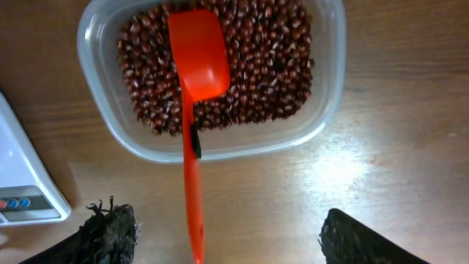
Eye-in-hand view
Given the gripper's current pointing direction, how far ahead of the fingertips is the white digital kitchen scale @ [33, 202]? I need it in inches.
5.4 inches.

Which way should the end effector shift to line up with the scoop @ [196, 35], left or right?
Left.

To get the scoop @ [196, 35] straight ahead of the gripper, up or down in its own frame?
Up.

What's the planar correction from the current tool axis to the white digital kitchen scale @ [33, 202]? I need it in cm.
22.7 centimetres left and 11.3 centimetres down.

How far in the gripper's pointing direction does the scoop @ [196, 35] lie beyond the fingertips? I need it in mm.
79 millimetres.

